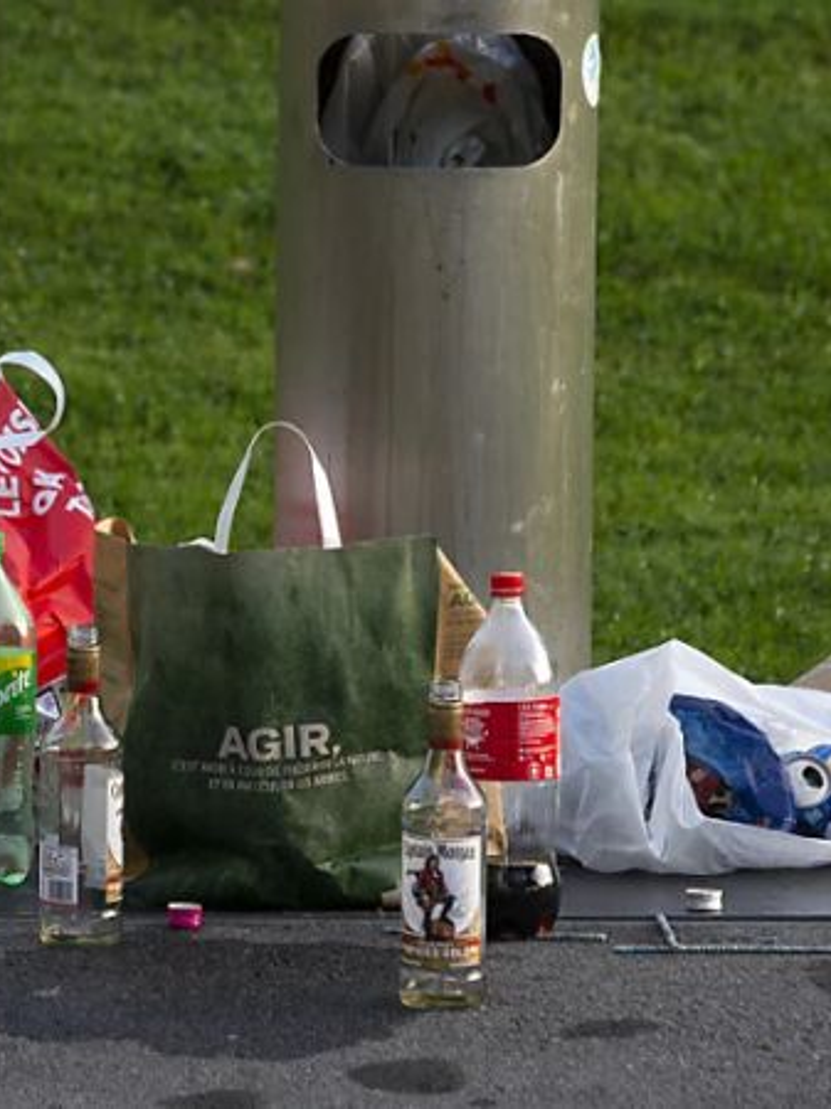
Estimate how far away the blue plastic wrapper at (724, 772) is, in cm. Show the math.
Opposite edges: (673, 695), (795, 830)
Real size ≈ 27.8 cm
Size in pixels = √((795 - 673)² + (830 - 695)²) = 182 px
Focal length ≈ 6390 px
Depth = focal length × real size / size in pixels = 6390 × 27.8 / 182 = 976.1 cm
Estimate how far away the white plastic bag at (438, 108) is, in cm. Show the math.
Opposite edges: (319, 105), (557, 106)
Real size ≈ 38.4 cm
Size in pixels = √((557 - 319)² + (106 - 105)²) = 238 px
Depth = focal length × real size / size in pixels = 6390 × 38.4 / 238 = 1031.0 cm
